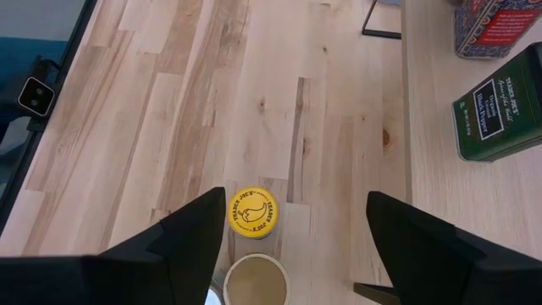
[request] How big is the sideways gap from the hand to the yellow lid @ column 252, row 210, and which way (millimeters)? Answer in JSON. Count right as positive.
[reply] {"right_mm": -30}
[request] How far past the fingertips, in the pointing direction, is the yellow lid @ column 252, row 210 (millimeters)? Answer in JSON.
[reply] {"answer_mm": 129}
